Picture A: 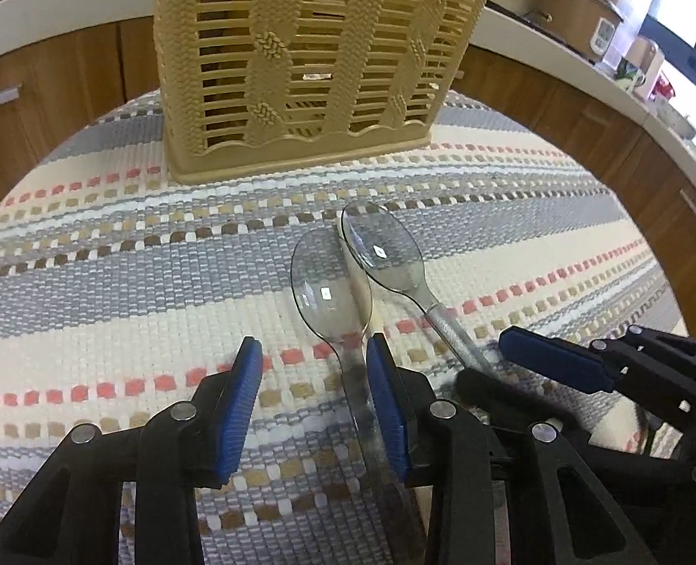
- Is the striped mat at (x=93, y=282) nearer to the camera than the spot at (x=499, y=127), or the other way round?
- the striped mat at (x=93, y=282)
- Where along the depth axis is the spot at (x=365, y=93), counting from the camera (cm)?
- 17 centimetres
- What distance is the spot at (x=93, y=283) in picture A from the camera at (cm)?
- 13 centimetres
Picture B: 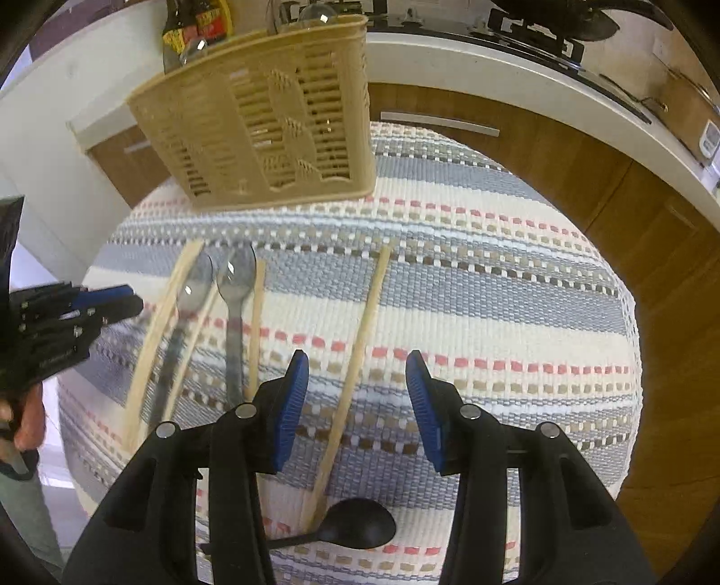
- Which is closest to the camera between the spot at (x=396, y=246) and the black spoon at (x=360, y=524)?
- the black spoon at (x=360, y=524)
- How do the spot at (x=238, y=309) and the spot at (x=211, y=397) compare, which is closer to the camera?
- the spot at (x=211, y=397)
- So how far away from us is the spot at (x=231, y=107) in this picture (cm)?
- 14 centimetres
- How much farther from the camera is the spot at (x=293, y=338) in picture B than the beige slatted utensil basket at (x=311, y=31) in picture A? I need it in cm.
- 5 centimetres
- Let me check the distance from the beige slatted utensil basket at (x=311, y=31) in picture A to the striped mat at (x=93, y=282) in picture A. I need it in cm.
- 15 centimetres
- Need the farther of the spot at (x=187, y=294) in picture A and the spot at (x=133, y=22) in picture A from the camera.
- the spot at (x=133, y=22) in picture A
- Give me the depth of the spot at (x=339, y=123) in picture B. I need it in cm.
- 16 centimetres
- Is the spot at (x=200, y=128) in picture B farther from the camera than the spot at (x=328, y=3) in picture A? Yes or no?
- yes
